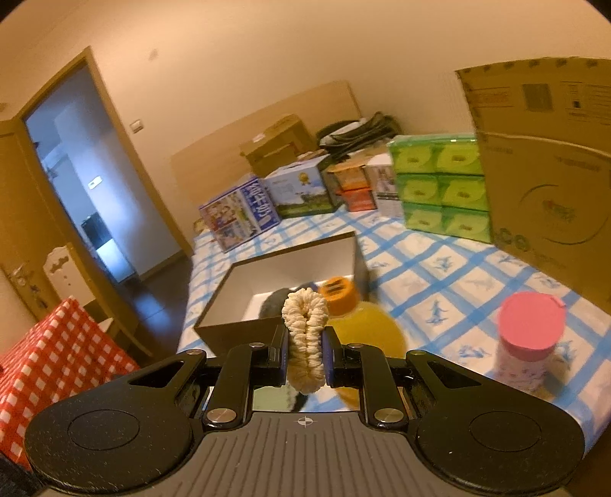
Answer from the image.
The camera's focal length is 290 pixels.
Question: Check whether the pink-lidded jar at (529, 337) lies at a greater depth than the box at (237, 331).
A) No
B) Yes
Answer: A) No

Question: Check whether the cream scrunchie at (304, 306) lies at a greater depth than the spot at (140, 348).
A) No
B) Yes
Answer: A) No

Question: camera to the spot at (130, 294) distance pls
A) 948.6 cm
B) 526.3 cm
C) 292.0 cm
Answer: C) 292.0 cm

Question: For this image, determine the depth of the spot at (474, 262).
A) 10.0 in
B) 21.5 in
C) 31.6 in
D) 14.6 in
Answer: B) 21.5 in

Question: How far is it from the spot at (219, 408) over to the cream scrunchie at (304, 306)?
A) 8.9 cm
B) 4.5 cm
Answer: A) 8.9 cm

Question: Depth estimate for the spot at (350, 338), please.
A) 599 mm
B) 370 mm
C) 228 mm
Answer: C) 228 mm

